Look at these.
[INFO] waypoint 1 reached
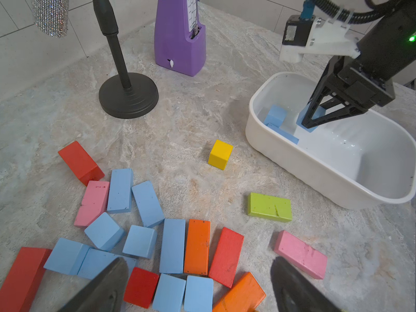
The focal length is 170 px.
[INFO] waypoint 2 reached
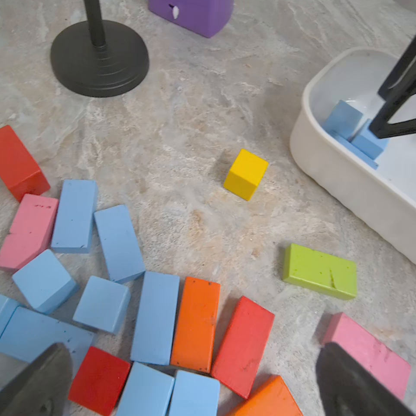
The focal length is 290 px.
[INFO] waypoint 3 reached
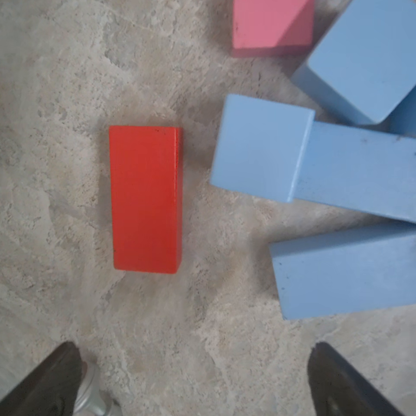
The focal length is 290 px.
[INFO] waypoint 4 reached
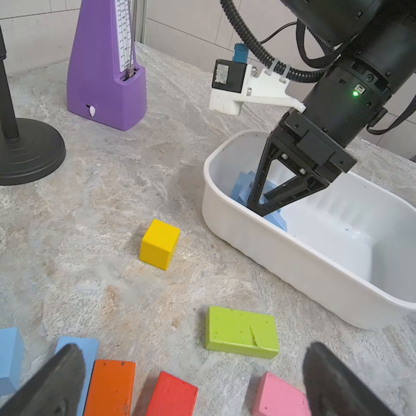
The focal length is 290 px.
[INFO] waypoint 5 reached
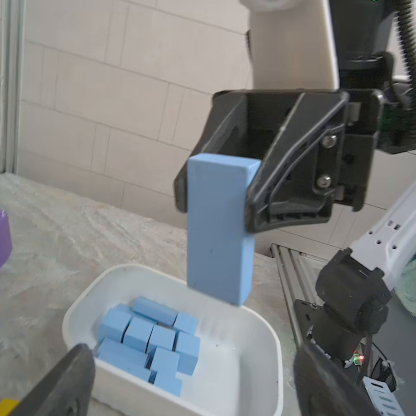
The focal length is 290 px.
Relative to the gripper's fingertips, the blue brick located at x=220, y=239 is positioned 11 millimetres right, 8 millimetres up and 47 millimetres forward.
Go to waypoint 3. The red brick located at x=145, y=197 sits 57 millimetres from the gripper's fingertips.
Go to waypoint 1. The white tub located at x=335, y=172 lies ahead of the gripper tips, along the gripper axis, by 130 millimetres.
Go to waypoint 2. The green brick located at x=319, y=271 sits 180 millimetres from the gripper's fingertips.
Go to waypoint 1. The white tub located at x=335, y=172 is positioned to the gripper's right.
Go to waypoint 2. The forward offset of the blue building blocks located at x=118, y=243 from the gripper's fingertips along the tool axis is 127 millimetres.
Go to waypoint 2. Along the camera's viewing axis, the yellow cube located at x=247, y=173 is 263 millimetres out.
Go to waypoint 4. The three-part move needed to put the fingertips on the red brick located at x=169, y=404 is 17 millimetres left, 118 millimetres down and 48 millimetres forward.
